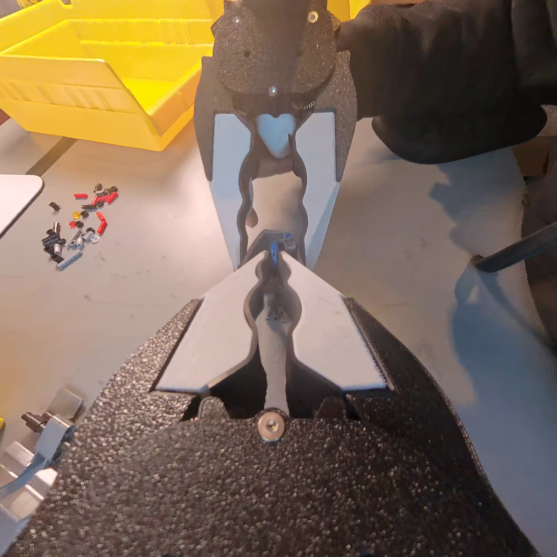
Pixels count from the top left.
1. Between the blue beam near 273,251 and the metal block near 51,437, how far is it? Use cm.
18.8 centimeters
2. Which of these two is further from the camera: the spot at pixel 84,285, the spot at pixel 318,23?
The spot at pixel 84,285 is farther.
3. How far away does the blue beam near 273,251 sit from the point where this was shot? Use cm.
Maybe 14.5 centimeters.
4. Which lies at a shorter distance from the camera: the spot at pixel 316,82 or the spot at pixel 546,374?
The spot at pixel 316,82 is closer.
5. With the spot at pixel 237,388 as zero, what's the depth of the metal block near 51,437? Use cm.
My estimate is 8.3 centimeters.
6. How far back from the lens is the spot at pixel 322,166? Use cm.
Estimated at 14.6 centimeters.
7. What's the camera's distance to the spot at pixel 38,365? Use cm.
Depth: 19.0 centimeters.
